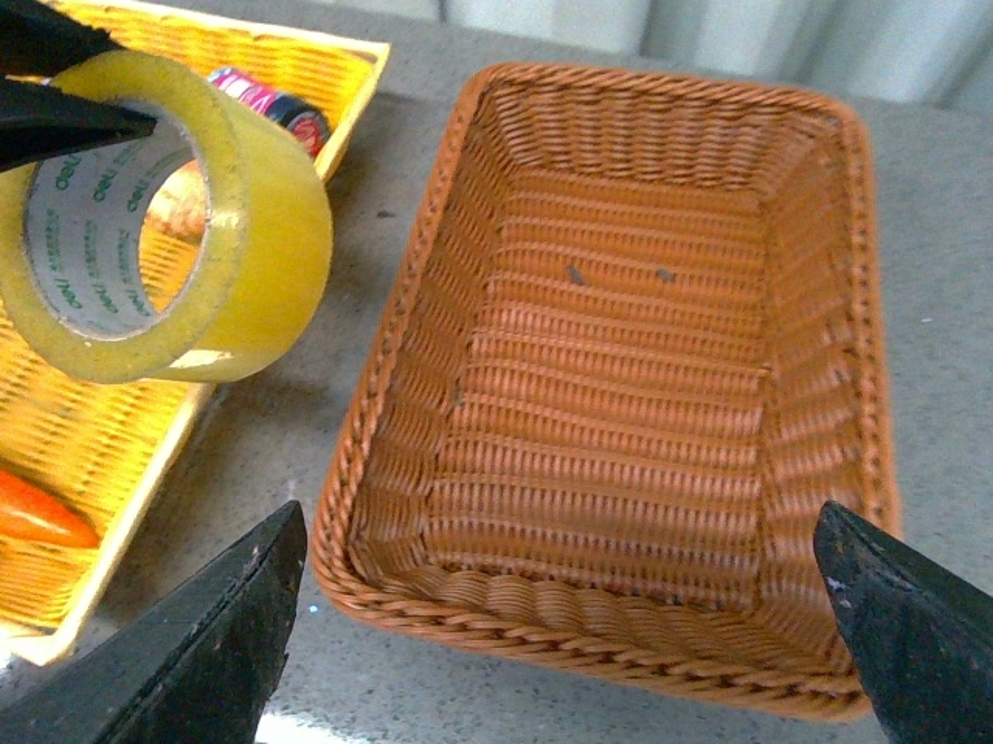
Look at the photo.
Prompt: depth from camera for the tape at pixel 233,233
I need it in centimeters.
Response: Roughly 18.8 cm.

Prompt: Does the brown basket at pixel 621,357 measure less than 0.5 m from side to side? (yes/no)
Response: Yes.

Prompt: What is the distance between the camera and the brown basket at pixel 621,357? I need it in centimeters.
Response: Roughly 35.4 cm.

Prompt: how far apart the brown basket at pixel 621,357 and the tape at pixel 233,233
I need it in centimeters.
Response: Roughly 22.7 cm.

